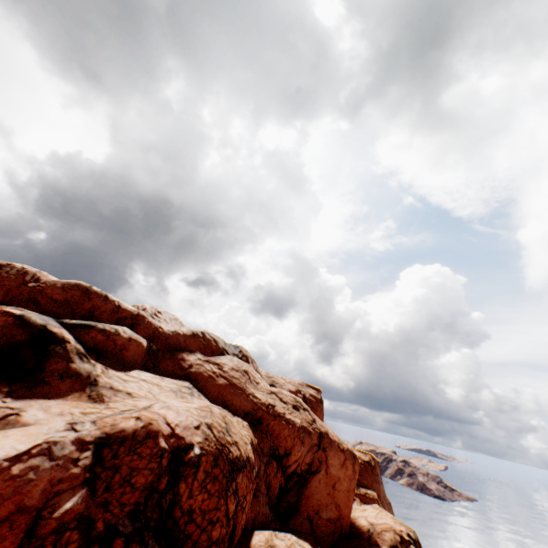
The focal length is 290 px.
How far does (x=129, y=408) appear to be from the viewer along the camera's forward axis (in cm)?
1764

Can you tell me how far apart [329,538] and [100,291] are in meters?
32.7

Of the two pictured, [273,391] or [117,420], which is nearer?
[117,420]

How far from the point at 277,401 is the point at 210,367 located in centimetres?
810

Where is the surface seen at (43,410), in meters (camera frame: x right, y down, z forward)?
(-12.46, 7.41, 15.82)

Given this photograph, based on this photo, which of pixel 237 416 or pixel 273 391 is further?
pixel 273 391

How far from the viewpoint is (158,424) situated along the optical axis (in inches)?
631

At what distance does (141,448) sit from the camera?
14714 mm

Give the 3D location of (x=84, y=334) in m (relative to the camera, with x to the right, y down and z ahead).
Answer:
(-14.82, 4.78, 22.85)

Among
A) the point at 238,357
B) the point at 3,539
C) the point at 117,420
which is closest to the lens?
the point at 3,539

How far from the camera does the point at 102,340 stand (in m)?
23.6

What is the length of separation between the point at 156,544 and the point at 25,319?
16281 millimetres

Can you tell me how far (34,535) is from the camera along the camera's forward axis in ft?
36.2

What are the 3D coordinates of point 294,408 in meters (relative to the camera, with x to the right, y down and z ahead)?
(2.15, 14.73, 32.52)

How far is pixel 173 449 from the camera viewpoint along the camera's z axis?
15330mm

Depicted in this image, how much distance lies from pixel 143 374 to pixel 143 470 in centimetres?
1153

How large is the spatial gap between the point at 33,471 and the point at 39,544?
97.2 inches

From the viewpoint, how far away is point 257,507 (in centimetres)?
2192

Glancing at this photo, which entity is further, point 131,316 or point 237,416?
point 131,316

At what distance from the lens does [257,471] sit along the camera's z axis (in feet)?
77.9

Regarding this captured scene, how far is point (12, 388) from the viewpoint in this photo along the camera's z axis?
55.2 feet

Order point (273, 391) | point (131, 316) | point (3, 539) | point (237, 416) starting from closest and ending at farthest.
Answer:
point (3, 539), point (237, 416), point (131, 316), point (273, 391)

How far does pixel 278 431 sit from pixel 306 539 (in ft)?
26.0
